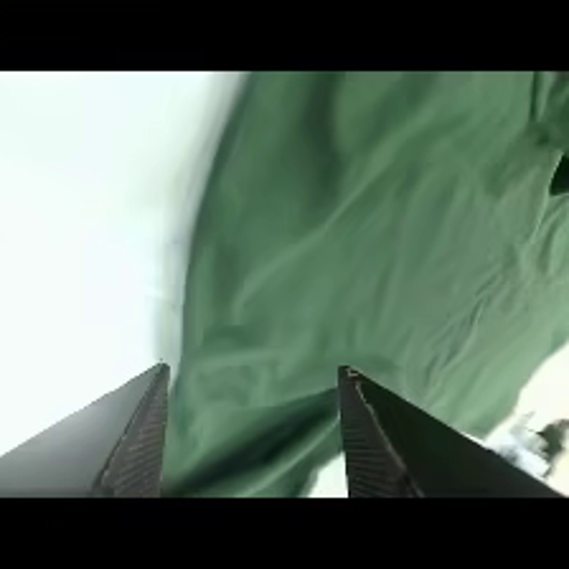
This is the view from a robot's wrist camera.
Query: How much distance separates the camera from pixel (387, 245) (m)?
Result: about 0.331 m
Query: Could you estimate how far pixel (301, 100) is from the camera (m)?
Result: about 0.229 m
Query: For this image, determine the depth of pixel (227, 290). Use m.
Result: about 0.259 m
Query: Less than 0.55 m from the camera: is that where pixel (499, 120) is?
Result: yes
Query: Pixel (148, 174) — depth (m)?
Result: about 0.200 m
Query: Give an estimate of the distance between pixel (499, 120) and pixel (280, 151). Use m.
Result: about 0.168 m
